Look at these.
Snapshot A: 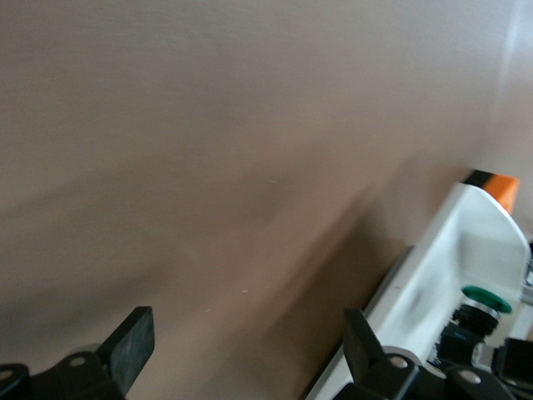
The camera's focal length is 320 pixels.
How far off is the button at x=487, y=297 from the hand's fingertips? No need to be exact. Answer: ~37 cm.
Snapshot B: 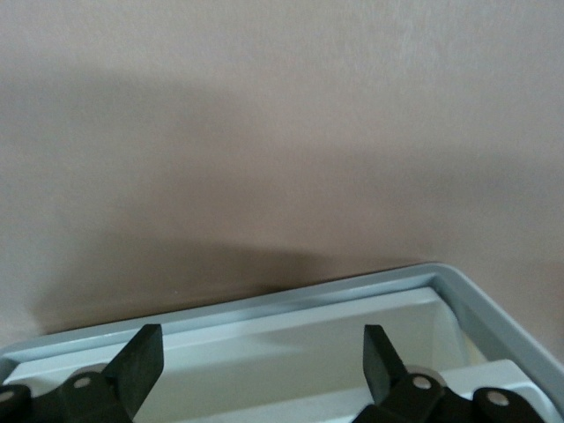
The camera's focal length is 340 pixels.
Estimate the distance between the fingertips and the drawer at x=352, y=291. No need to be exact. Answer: ~6 cm.
